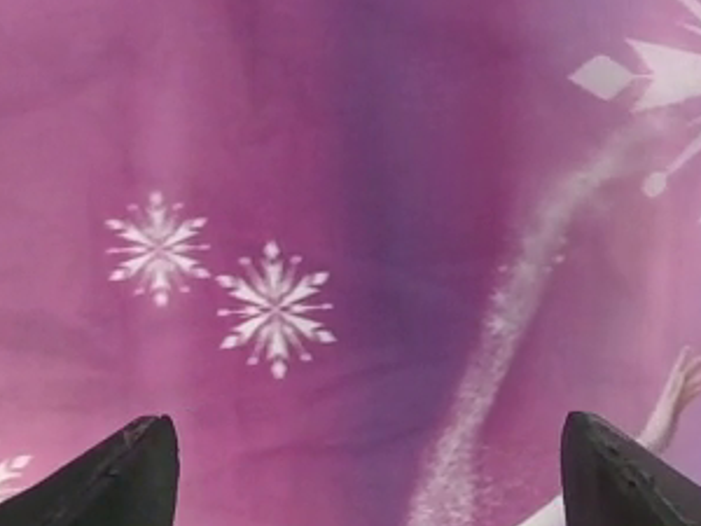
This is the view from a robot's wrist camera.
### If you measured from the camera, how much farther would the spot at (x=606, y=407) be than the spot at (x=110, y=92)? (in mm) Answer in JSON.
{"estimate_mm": 71}

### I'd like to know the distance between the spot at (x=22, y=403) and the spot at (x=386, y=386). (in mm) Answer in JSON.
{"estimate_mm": 125}

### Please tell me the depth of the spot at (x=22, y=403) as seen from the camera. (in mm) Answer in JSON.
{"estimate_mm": 293}

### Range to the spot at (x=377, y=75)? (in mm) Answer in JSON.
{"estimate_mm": 321}

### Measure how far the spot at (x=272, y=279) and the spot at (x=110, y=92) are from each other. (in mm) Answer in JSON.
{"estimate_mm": 80}

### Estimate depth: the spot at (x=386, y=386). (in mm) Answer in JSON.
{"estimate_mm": 331}

